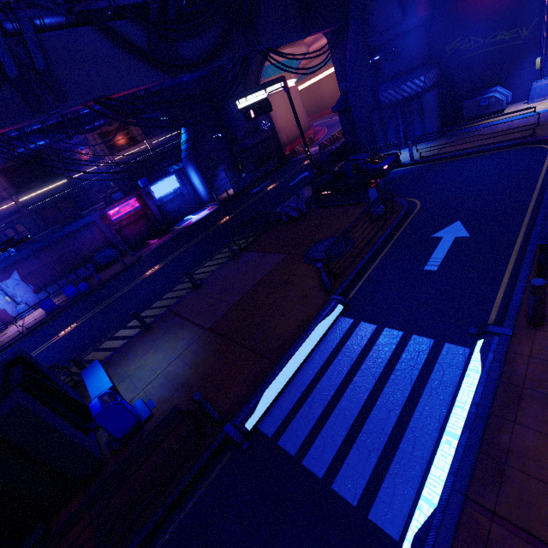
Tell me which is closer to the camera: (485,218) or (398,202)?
(485,218)

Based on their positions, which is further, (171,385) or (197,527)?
(171,385)

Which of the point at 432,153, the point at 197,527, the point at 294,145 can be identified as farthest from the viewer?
the point at 294,145

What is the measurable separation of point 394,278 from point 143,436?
846 centimetres

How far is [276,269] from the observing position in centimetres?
1191

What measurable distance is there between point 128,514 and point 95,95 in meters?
12.5

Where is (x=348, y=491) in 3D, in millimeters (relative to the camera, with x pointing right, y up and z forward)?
(1265, -3707, 4680)

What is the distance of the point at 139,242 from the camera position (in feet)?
100

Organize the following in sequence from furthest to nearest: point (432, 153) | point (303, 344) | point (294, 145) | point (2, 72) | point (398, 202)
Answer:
1. point (294, 145)
2. point (432, 153)
3. point (398, 202)
4. point (2, 72)
5. point (303, 344)

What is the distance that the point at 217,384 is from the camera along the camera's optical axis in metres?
7.69

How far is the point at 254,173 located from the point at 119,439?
29.4 m

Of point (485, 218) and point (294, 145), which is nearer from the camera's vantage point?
point (485, 218)

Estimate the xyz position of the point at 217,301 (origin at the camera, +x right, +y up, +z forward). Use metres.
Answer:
(-2.43, -1.19, 11.70)

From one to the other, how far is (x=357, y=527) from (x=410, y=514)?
836mm

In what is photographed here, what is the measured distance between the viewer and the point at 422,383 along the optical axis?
5641 mm

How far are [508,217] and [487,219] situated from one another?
0.52m

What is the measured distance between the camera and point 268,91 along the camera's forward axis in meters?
18.1

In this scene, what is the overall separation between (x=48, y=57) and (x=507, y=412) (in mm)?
15106

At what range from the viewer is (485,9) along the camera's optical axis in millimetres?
15500

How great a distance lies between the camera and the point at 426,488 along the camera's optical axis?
13.9 ft

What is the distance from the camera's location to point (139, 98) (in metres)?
24.3

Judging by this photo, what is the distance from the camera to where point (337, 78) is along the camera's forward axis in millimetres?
21656

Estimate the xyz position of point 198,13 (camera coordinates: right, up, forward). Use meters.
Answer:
(-3.29, 11.31, 11.89)
